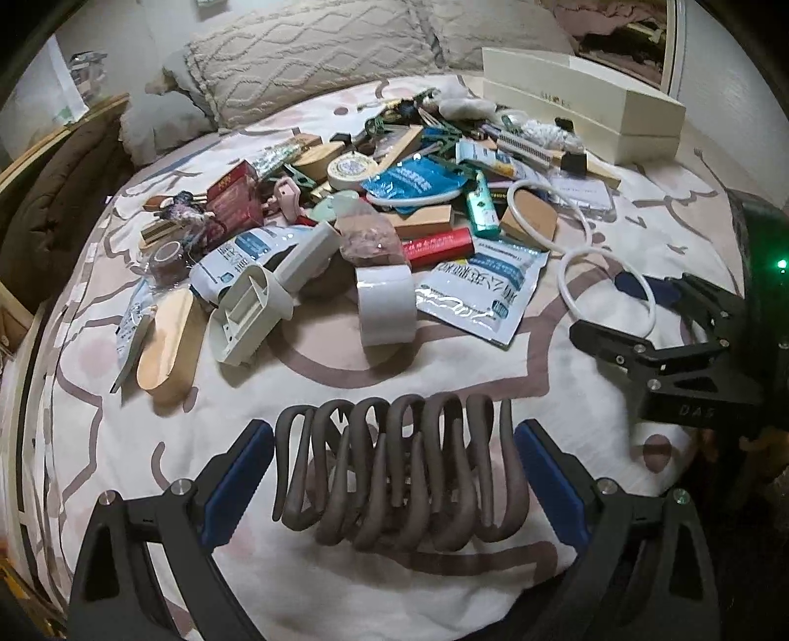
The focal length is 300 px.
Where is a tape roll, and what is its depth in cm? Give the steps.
Position in the image: (384, 306)
Edges: (383, 264), (391, 344)
Apparent span = sqrt((391 - 383)**2 + (344 - 264)**2) = 80 px
Real span ~ 4.1 cm
Distance = focal length * real span / apparent span = 300 * 4.1 / 80 = 15.4 cm
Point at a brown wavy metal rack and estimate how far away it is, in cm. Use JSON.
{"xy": [400, 474], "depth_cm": 9.7}
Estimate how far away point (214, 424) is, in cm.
15.2
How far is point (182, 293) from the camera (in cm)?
18.8
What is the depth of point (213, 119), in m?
0.575
